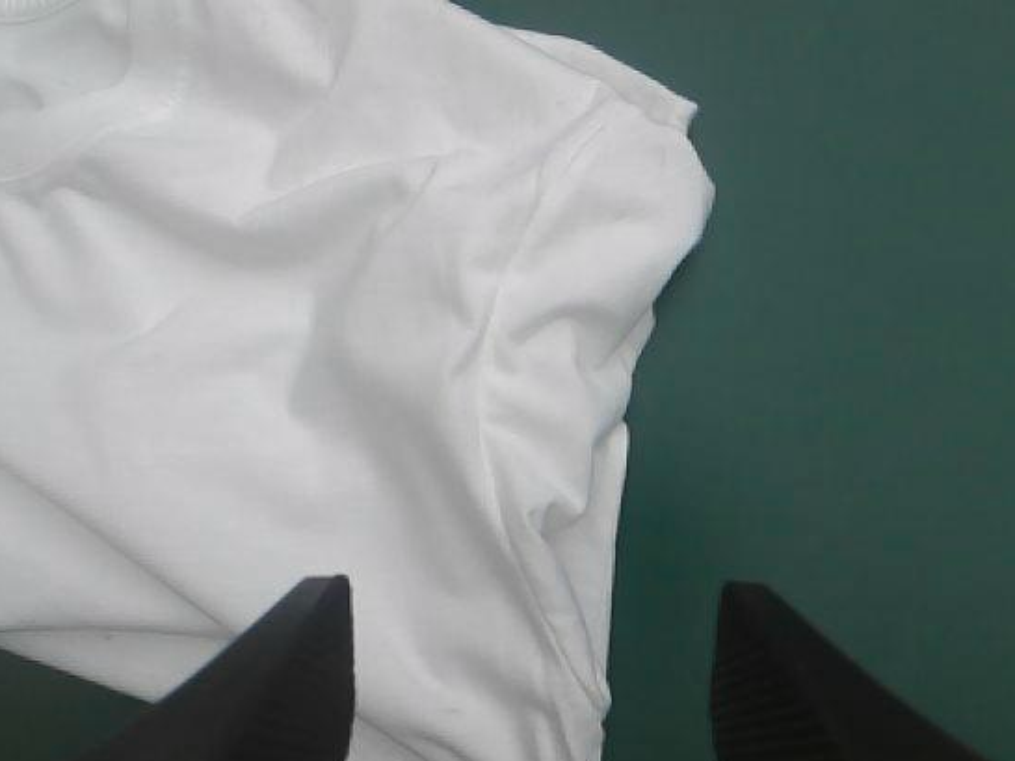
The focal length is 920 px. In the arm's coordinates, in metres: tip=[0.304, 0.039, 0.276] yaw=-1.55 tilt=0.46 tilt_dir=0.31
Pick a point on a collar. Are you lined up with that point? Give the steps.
Collar: pixel (25, 129)
Where the gripper would land: (602, 542)
Gap right in the image ≈ -0.208 m
Gap up in the image ≈ 0.144 m
Image right, in the arm's axes = (cos(yaw), sin(yaw)) = (cos(-1.55), sin(-1.55)) = (0.021, -1.000)
Image up, in the arm's axes = (-sin(yaw), cos(yaw)) = (1.000, 0.021)
Move = gap right * image right + gap up * image up = -0.208 * (0.021, -1.000) + 0.144 * (1.000, 0.021) = (0.140, 0.211) m
Target = tip + move = (0.304, 0.039) + (0.140, 0.211) = (0.444, 0.250) m
Distance to move = sqrt(0.140^2 + 0.211^2) = 0.253 m
Lined up (within 0.02 m)? 0.253 >= 0.02, so no
